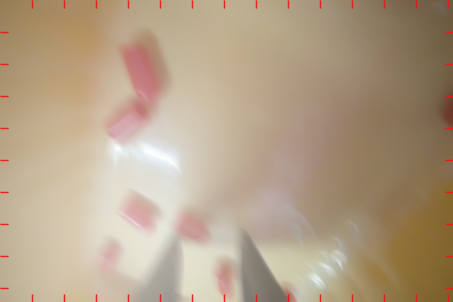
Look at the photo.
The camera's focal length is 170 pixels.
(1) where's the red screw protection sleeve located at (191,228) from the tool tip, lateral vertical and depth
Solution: 0.9 cm left, 1.1 cm up and 0.0 cm forward
